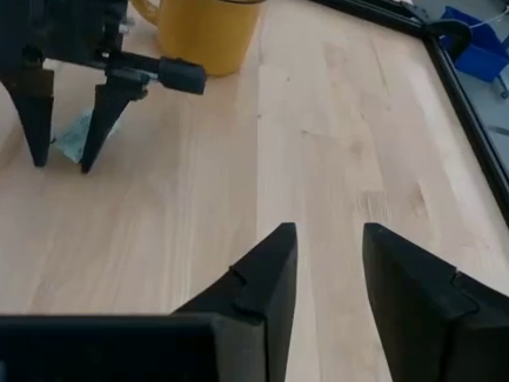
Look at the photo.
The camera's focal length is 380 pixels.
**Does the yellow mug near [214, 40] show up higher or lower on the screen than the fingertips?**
In the frame, the yellow mug near [214, 40] appears higher than the fingertips.

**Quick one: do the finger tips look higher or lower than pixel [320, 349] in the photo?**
The finger tips are higher in the photo.

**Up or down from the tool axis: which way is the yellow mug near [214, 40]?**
Shift up.

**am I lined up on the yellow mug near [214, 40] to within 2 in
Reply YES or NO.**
NO

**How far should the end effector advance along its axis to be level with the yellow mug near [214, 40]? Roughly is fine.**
Close to 30 cm.

